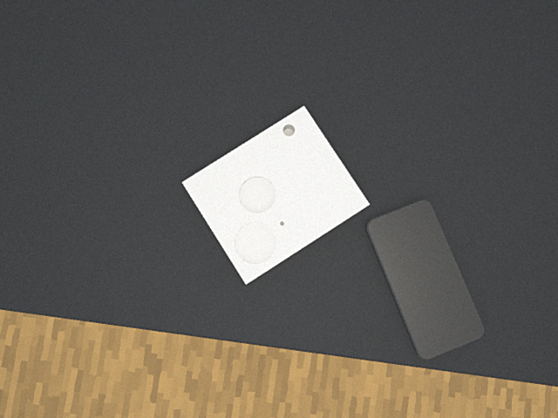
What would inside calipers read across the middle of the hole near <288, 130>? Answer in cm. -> about 1.3cm
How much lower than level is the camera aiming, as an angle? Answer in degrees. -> about 85 degrees
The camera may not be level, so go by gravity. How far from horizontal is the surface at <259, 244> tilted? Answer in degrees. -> about 0 degrees
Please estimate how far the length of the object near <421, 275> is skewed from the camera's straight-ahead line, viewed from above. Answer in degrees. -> about 22 degrees
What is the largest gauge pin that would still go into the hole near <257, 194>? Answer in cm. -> about 3.8cm
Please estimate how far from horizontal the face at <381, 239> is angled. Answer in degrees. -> about 0 degrees
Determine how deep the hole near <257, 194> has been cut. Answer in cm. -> about 0.7cm
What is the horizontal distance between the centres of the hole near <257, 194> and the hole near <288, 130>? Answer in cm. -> about 7.3cm
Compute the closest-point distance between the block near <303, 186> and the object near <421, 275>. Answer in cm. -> about 1.4cm
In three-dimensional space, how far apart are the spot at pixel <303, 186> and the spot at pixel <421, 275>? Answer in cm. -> about 15.1cm
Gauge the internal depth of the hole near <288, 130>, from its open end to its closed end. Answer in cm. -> about 1.6cm
